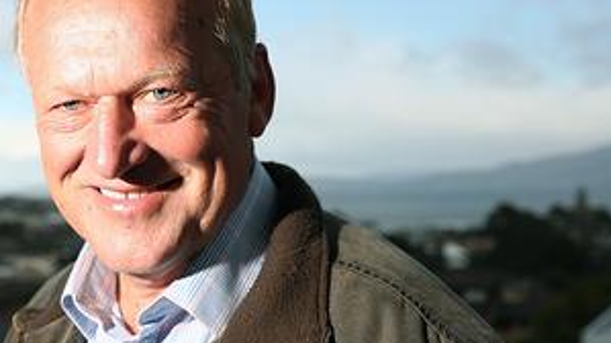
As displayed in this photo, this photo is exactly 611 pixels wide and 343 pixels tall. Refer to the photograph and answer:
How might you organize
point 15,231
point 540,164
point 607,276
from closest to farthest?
point 15,231 < point 607,276 < point 540,164

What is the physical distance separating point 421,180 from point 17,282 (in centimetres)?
1291

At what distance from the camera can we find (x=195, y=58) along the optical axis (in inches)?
44.2

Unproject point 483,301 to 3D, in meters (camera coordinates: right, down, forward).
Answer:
(3.85, 2.81, 23.98)

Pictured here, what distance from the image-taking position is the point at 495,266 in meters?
27.9

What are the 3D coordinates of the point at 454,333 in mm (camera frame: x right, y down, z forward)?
(134, 146, 994)

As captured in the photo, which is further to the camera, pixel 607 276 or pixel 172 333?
pixel 607 276

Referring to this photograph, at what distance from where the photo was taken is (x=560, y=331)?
94.6 ft

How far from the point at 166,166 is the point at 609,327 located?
2698 cm

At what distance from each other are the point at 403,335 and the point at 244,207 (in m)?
0.29

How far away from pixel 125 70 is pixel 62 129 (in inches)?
4.7

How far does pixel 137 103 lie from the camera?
3.75 ft

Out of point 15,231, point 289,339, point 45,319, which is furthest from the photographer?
point 15,231

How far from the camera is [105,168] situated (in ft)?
3.78

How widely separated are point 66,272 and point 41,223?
18.1m

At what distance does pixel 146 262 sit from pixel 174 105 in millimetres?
181

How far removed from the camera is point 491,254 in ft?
91.4

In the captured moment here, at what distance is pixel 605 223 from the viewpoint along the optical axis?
33569mm

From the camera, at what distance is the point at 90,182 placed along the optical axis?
3.92 feet

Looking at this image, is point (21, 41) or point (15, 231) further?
point (15, 231)

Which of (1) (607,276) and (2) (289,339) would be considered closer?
(2) (289,339)

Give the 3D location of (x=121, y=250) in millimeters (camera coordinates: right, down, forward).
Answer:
(-199, 85, 1203)

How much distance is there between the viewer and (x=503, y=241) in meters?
29.6
